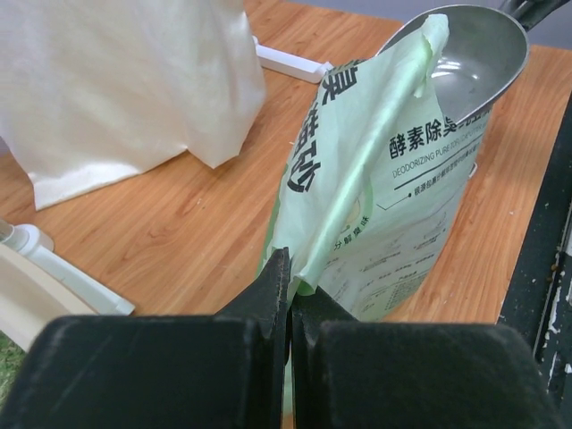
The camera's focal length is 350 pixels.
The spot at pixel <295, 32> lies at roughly 68 centimetres from the camera.
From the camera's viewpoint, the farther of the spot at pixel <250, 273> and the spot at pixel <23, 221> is the spot at pixel <23, 221>.
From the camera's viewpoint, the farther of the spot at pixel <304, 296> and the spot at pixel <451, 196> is the spot at pixel <451, 196>.
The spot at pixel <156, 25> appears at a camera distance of 31 centimetres.
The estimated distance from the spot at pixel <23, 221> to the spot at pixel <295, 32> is 56 centimetres.
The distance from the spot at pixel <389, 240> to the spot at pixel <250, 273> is 21 centimetres.
